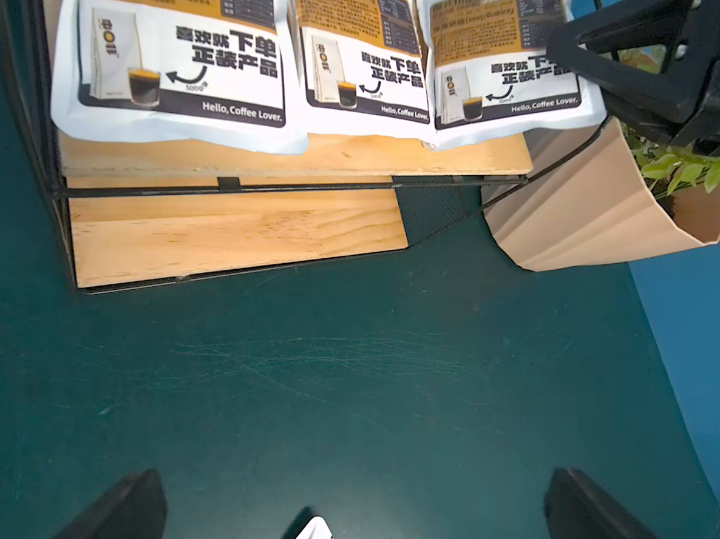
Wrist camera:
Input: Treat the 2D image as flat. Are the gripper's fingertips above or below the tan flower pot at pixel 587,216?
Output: below
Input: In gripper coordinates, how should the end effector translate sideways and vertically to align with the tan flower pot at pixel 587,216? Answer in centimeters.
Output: 21.5 to the right and 7.5 down
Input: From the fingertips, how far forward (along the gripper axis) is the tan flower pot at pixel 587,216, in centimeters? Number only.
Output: 28.2
